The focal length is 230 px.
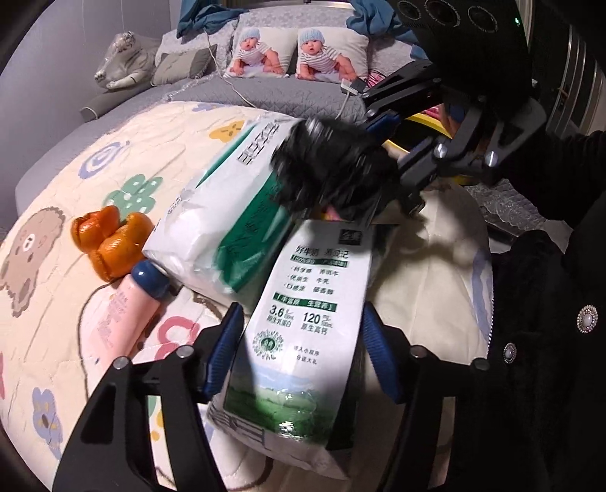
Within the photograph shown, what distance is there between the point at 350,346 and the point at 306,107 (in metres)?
0.868

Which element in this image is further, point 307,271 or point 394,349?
point 307,271

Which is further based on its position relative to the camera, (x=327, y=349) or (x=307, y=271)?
(x=307, y=271)

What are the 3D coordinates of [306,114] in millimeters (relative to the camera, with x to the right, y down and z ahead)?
(13, -496, 778)

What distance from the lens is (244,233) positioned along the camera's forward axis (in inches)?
4.82

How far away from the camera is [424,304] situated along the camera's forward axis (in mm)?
147

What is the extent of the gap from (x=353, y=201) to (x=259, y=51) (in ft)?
4.540

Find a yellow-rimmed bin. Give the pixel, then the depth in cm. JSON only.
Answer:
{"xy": [428, 125], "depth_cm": 45.9}

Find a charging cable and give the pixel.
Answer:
(244,98)

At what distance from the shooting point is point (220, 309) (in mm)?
147

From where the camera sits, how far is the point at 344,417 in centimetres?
10.3

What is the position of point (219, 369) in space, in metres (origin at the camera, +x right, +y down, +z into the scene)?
(-0.032, 0.047, 0.076)

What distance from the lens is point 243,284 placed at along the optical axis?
0.118m

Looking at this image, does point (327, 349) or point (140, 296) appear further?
point (140, 296)

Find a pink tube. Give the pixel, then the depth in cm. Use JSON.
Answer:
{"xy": [117, 318], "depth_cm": 11.7}

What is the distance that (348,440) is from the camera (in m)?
0.095

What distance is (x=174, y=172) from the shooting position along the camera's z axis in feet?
0.785

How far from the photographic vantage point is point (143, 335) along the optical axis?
0.425 ft

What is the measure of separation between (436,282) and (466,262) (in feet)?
0.154

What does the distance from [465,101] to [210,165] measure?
179 millimetres
